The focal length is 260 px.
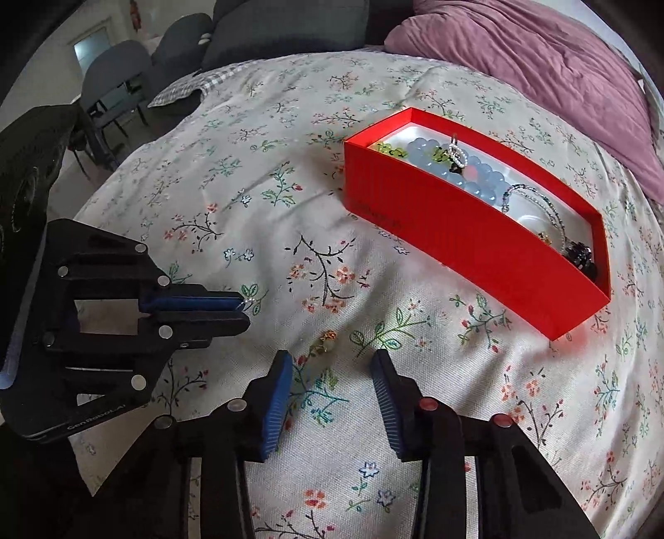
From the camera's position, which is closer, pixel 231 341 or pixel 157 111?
pixel 231 341

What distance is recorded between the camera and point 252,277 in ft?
0.503

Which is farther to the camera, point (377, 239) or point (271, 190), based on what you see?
point (271, 190)

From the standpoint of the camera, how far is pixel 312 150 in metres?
0.209

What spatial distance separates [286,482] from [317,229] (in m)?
0.149

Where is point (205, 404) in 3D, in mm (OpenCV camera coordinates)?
(-68, 60, 115)

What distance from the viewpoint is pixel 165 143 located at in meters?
0.306

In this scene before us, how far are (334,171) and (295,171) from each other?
3.2 centimetres

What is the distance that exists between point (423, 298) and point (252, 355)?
3.88 inches

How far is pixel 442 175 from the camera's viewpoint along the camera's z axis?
0.421ft

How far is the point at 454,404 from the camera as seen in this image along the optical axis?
10.9cm

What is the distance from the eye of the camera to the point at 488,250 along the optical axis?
118 mm

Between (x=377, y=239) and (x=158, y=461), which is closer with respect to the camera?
(x=158, y=461)

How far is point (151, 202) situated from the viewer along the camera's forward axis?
20.1 centimetres

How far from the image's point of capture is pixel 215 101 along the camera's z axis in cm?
42.6

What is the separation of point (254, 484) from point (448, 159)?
0.225 metres

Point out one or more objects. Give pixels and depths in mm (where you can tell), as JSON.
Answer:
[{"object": "purple pillow", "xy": [552, 66]}, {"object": "thin chain", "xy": [538, 200]}, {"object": "blue bead bracelet", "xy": [469, 173]}, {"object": "small gold earring", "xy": [328, 338], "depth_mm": 133}, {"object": "red box", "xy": [477, 245], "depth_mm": 121}]

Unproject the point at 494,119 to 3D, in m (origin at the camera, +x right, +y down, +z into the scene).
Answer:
(0.208, -0.222, 0.223)
